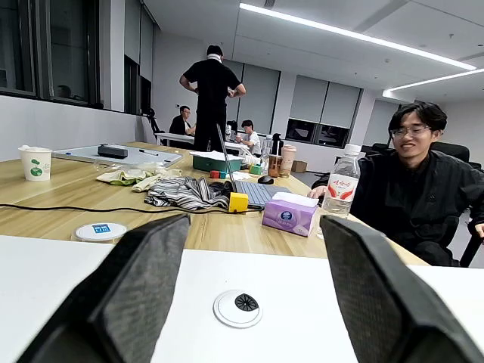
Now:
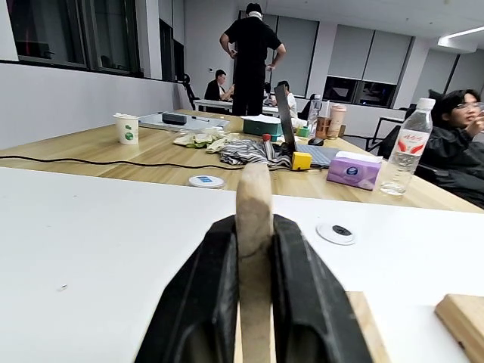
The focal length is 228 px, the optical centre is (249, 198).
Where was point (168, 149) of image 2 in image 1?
[84, 187]
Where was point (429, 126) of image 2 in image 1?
[356, 172]
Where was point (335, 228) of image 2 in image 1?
[239, 300]
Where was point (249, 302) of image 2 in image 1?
out of view
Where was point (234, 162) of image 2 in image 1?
[160, 203]
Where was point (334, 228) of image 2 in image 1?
[239, 298]
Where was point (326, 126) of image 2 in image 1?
[277, 165]
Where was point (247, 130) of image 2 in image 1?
[197, 166]
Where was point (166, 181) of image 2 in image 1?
[46, 233]
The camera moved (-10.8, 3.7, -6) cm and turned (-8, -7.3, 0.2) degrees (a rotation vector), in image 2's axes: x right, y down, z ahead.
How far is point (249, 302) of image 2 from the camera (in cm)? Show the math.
Same point in image 1: out of view, so can't triangulate
Depth ≈ 8.2 cm
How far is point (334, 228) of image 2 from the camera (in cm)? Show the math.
Same point in image 1: (239, 298)
Lens distortion: small
Corrected for the turn = (239, 298) rotated by (8, 7.3, -0.2) degrees = (268, 262)
Parallax in x = 268 - 334 = -66 px
Pixels from centre = 268 - 249 = 19 px
Depth = (focal length × move right - pixels from centre × move ahead) / parallax = (228 × (-10.8) - 19 × (-6)) / (-66) = (-2462.4 - (-114)) / (-66) = -2348.4 / (-66) = 35.6 cm
